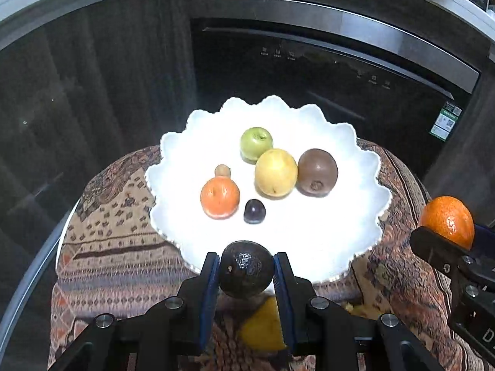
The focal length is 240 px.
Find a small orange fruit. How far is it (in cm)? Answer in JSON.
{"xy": [220, 196], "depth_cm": 26.5}
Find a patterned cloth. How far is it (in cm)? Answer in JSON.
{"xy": [115, 266], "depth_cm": 24.6}
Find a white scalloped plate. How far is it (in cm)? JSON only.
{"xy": [322, 233], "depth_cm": 27.6}
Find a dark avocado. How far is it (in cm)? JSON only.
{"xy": [247, 266], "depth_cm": 10.7}
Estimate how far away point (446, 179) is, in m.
0.410
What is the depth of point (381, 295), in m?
0.229
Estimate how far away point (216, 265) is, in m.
0.108
